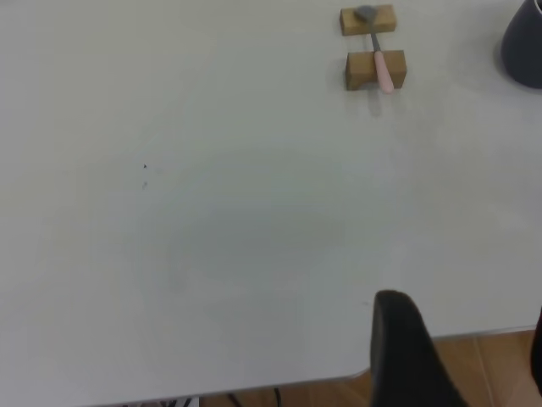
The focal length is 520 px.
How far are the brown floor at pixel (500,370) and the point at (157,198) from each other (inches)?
~48 inches
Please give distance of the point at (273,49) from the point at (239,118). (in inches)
~4 inches
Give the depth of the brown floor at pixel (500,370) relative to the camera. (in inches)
~55 inches
